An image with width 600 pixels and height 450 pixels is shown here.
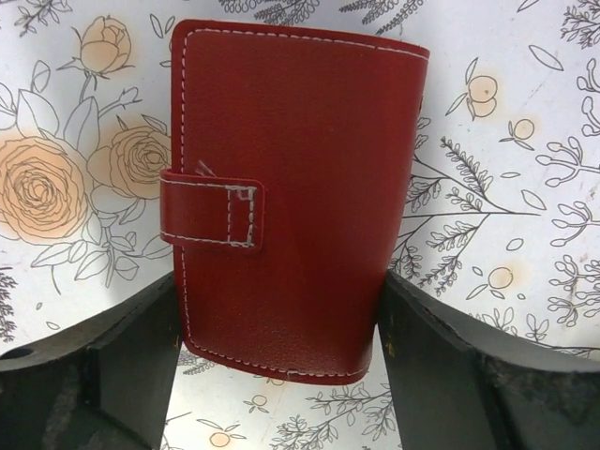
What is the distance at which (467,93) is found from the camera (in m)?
0.138

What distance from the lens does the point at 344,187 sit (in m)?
0.112

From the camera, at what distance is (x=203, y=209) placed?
11.5 centimetres

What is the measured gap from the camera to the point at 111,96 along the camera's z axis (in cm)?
13.6

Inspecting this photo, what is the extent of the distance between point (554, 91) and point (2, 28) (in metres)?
0.185

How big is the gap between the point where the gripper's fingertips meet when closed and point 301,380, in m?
0.036

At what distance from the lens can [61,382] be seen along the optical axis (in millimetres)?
61

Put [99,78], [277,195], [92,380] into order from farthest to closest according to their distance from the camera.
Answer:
[99,78] → [277,195] → [92,380]

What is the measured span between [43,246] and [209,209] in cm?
8.2

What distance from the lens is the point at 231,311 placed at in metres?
0.125

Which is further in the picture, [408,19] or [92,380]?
[408,19]

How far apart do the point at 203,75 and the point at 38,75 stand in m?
0.070

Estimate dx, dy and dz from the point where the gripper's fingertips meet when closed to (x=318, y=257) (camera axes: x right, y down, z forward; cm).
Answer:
(1.2, -1.1, -3.1)

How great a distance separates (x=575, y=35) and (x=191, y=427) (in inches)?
8.11

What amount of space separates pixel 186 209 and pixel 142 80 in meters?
0.053

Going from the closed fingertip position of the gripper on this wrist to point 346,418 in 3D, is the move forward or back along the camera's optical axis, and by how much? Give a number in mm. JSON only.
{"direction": "forward", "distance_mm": 23}

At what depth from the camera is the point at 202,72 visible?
10.7 centimetres

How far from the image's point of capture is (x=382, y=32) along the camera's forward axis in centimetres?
13.3

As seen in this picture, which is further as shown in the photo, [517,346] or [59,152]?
[59,152]

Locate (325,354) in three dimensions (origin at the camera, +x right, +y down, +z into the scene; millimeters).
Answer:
(8, 41, 127)

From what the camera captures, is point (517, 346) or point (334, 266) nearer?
point (517, 346)

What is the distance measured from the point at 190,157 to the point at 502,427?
3.70 inches

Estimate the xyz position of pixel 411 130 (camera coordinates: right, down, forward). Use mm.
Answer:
(31, -27, 117)

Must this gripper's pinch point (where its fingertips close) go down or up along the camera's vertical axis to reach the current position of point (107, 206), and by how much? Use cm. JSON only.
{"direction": "up", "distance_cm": 2.7}

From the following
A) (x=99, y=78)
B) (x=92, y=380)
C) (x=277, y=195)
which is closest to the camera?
(x=92, y=380)

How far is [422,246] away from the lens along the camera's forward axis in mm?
152

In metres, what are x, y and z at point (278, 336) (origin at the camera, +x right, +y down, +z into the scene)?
(-0.007, 0.034, 0.125)
